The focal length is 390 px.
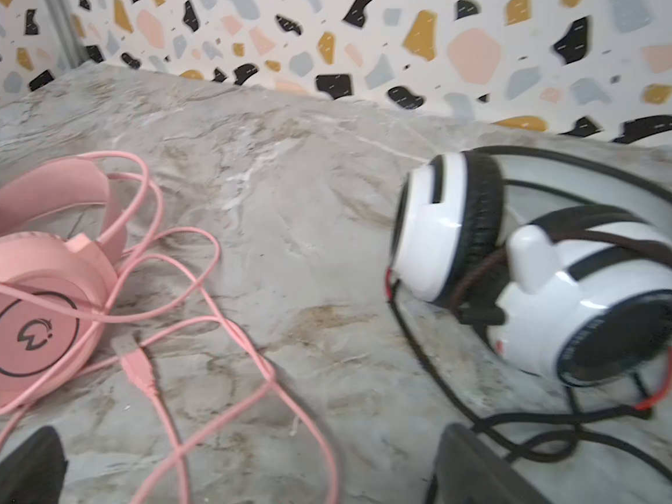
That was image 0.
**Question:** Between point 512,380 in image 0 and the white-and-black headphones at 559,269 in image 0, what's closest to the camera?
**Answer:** the white-and-black headphones at 559,269 in image 0

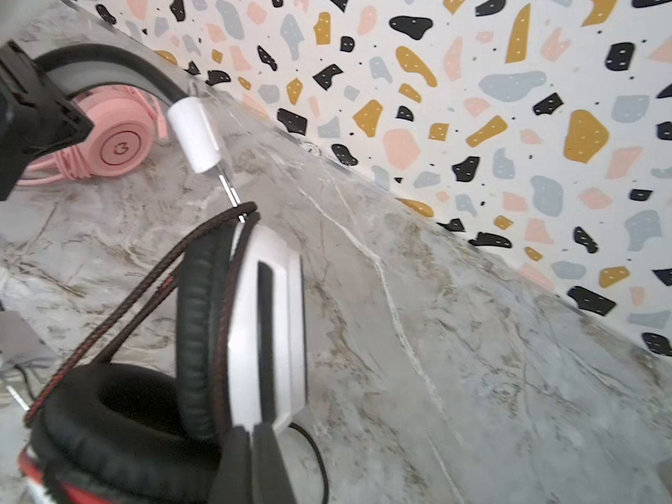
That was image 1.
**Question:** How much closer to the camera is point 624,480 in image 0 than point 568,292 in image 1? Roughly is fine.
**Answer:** 0.41 m

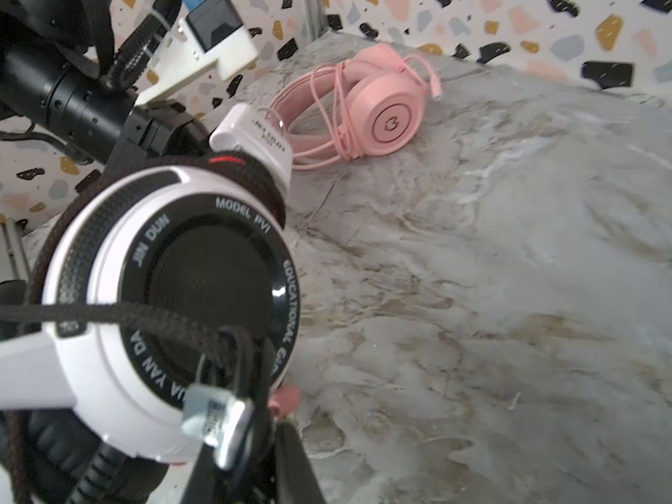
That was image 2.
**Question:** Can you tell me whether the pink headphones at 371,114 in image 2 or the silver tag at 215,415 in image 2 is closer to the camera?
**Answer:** the silver tag

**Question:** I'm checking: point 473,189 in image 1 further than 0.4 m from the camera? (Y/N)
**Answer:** Y

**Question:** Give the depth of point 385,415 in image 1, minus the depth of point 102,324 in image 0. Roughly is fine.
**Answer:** 0.19 m

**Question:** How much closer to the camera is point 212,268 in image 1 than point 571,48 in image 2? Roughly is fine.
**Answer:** 0.43 m

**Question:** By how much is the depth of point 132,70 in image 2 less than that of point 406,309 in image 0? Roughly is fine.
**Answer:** 0.08 m

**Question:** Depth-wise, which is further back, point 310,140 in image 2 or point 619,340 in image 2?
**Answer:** point 310,140 in image 2

